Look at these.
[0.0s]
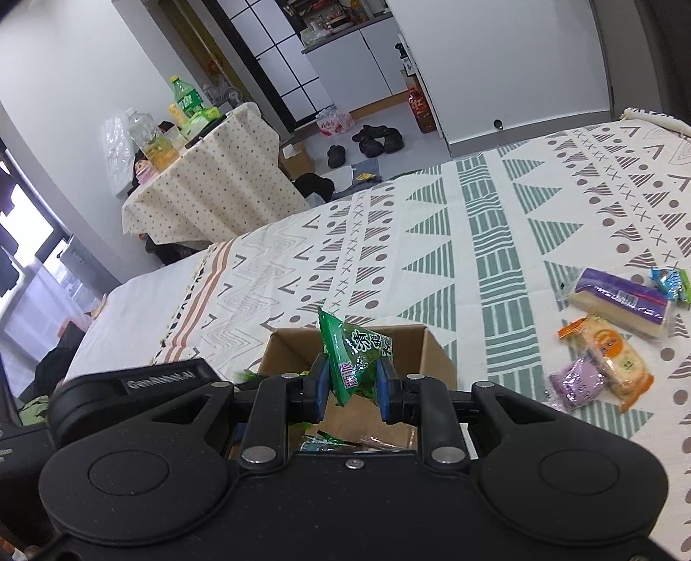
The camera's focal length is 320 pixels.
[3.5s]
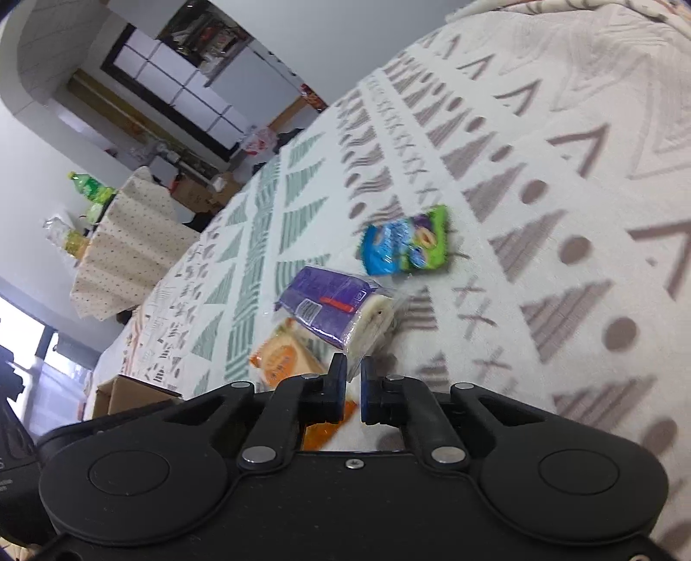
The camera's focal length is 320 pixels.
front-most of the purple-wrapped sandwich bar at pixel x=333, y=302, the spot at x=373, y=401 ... the spot at x=373, y=401
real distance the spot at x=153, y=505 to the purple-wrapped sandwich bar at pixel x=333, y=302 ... 132 millimeters
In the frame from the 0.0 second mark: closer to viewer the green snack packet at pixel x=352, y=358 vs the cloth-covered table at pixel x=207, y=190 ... the green snack packet
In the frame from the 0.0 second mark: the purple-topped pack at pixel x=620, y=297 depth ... 219 millimeters
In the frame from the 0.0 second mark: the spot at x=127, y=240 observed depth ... 1394 millimeters
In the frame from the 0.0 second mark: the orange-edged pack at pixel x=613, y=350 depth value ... 201 millimeters
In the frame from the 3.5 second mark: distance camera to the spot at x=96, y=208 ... 768 millimeters
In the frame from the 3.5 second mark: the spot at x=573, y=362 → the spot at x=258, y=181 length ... 514 millimeters
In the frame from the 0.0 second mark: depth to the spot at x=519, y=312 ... 298 millimeters
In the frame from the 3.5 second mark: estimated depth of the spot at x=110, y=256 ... 782 millimeters
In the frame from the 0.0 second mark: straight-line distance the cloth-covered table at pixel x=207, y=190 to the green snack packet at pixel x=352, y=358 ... 838 millimeters
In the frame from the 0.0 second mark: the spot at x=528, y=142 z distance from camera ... 474 millimeters
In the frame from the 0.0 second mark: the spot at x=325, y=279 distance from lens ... 495 millimeters
